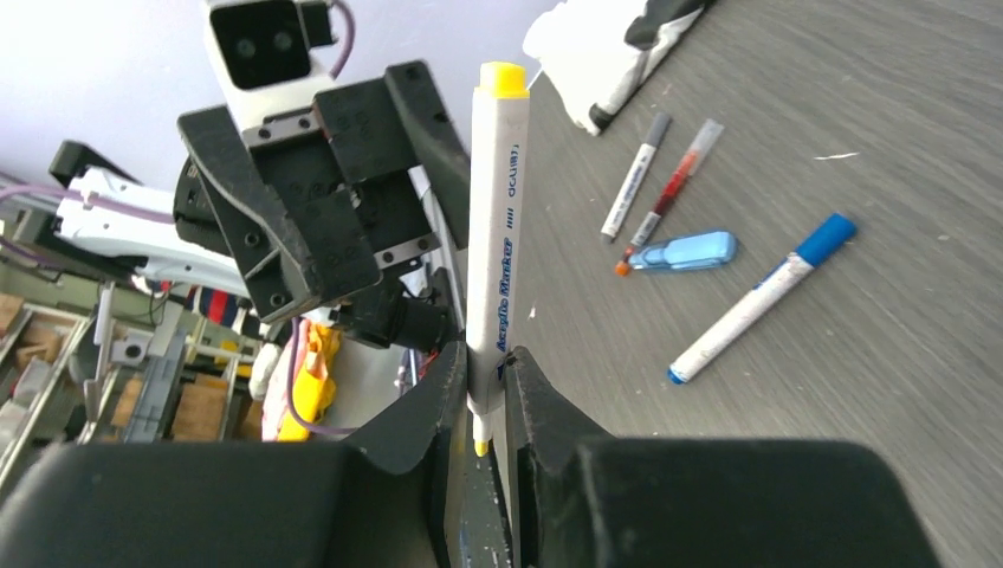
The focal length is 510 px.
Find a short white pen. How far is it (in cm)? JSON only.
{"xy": [499, 154], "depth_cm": 11.5}
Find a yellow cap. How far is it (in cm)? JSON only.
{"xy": [503, 76], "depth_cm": 10.8}
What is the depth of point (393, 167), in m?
0.258
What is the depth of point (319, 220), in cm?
23.6
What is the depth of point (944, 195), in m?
0.262
